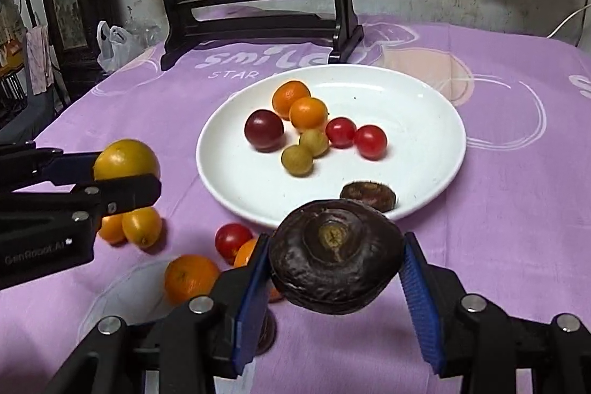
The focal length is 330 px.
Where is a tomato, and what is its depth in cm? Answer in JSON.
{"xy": [371, 143], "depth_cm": 29.4}
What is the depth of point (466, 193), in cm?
26.7
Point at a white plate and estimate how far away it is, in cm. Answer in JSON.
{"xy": [425, 130], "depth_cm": 32.5}
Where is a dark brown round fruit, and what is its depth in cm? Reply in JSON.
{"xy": [264, 128], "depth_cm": 30.6}
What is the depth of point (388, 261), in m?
0.104
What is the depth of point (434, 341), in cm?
6.8
